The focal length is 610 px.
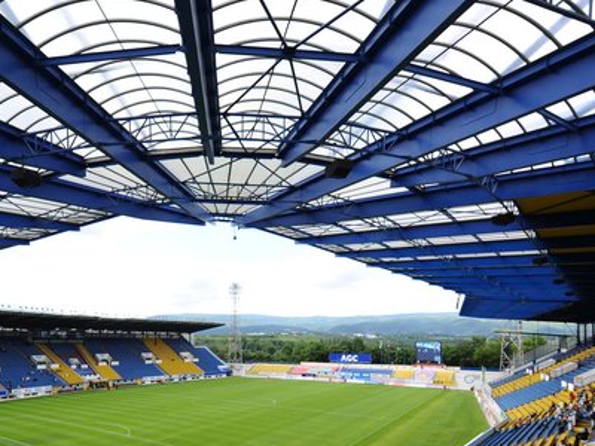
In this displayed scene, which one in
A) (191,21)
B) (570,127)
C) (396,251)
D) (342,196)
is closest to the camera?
(191,21)

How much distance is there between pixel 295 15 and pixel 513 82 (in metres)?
5.00

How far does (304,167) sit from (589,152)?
427 inches

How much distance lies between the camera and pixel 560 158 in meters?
16.2

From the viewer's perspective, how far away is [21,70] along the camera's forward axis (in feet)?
40.0

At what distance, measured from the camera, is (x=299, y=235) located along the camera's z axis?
1465 inches

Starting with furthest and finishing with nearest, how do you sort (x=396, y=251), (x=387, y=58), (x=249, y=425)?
(x=249, y=425), (x=396, y=251), (x=387, y=58)

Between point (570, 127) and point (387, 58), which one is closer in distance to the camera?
point (387, 58)

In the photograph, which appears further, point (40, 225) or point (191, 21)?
point (40, 225)

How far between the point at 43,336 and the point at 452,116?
67.4 metres

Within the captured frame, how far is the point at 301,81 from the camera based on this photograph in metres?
15.9

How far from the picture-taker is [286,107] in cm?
1835

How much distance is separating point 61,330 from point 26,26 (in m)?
69.7

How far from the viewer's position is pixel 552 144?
1644 centimetres

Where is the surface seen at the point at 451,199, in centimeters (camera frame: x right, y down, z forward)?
(560, -85, 2337)

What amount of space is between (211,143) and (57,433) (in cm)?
2890

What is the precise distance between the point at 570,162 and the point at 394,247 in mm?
19141

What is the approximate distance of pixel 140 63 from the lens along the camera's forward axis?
14.5 meters

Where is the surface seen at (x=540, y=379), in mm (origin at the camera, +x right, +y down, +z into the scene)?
(20063, 13084, 53719)

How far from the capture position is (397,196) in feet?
85.6

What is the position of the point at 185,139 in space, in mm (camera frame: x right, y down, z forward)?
(-3354, -2509, 18025)

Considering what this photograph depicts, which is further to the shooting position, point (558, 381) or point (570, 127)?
point (558, 381)

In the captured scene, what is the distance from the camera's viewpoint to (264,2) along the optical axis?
11.8 metres
